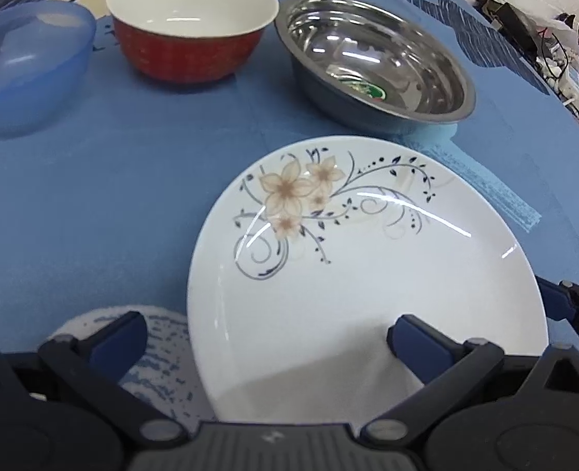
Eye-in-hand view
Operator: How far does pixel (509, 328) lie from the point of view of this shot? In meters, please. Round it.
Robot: 0.17
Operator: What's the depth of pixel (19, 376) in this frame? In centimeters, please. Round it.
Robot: 7
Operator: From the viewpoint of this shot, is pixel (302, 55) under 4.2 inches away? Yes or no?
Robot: no
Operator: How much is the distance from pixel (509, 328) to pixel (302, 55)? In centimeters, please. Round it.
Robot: 18
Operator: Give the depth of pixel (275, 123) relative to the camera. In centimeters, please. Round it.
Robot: 23
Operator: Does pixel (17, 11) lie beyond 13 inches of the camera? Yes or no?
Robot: no
